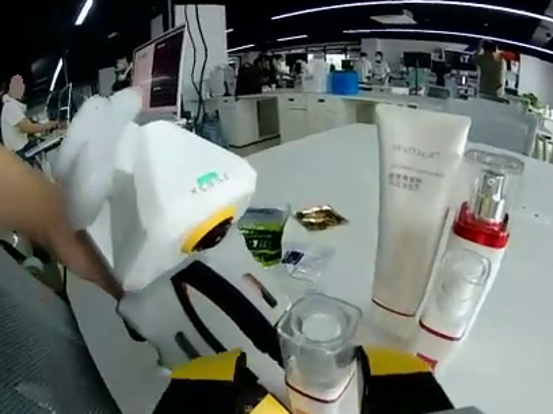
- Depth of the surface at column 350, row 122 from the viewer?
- about 2.77m
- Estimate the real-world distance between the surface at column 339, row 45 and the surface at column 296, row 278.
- about 5.86m
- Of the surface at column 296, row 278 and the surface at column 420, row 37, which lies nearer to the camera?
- the surface at column 296, row 278
